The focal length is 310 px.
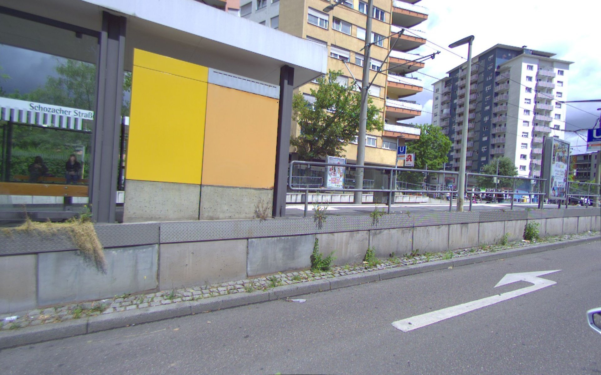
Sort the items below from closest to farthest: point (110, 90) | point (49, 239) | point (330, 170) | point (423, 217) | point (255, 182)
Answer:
point (49, 239) → point (110, 90) → point (255, 182) → point (423, 217) → point (330, 170)

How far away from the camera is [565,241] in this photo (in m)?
8.97

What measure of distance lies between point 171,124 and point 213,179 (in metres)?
0.88

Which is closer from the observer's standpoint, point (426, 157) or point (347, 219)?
point (347, 219)

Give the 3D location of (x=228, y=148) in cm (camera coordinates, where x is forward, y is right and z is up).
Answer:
(441, -106, 57)

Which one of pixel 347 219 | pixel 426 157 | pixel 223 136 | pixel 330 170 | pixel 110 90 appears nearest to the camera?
pixel 110 90

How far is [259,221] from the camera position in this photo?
462 cm

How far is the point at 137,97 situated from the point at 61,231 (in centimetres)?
171

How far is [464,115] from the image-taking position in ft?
24.1

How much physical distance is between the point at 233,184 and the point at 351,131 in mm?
25265

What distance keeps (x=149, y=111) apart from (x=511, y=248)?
26.6 ft

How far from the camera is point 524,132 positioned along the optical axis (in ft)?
261

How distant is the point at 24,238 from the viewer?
10.7 ft

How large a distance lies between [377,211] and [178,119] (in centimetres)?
382

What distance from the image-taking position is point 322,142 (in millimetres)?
27096

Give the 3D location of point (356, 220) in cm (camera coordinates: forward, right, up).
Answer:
(556, 97, -54)

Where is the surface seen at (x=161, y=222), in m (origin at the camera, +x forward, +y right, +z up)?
(3.95, -1.82, -0.41)

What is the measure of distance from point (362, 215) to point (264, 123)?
2.41m

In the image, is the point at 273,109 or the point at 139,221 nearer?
the point at 139,221

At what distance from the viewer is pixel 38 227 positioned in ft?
10.9

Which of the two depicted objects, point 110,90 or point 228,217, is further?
point 228,217

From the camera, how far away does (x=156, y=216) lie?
3.94m

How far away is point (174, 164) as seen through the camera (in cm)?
405
